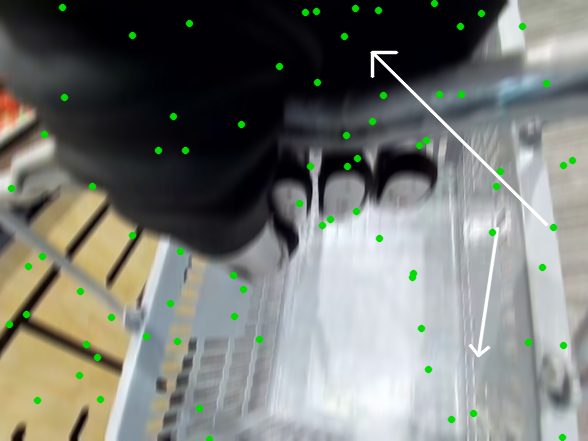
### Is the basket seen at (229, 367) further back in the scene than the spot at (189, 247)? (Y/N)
Y.

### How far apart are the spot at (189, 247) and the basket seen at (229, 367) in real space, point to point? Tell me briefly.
Around 23.9 cm.

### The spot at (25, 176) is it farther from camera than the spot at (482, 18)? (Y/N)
Y.

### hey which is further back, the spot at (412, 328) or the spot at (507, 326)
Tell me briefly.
That would be the spot at (412, 328).

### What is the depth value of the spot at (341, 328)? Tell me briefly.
That's 33.6 cm.

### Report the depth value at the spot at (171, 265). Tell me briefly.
That's 22.4 cm.

